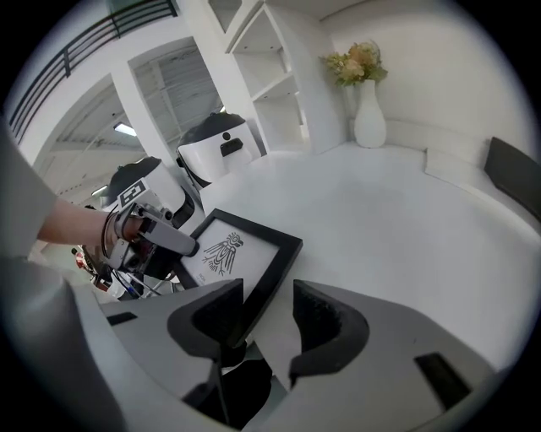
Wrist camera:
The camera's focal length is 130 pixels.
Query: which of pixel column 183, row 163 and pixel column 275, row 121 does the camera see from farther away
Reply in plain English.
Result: Pixel column 183, row 163, by depth.
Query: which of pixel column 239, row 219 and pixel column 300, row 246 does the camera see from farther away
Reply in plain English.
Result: Pixel column 239, row 219, by depth.
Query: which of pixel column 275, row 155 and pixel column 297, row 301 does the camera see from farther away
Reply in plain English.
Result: Pixel column 275, row 155, by depth.
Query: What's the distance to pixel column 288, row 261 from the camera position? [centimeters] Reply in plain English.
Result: Its depth is about 12.2 cm.
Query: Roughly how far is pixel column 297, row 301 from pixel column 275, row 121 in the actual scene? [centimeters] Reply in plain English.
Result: 66.2 cm or so.
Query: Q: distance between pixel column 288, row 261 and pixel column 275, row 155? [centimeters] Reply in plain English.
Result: Around 47.8 cm, point to point.
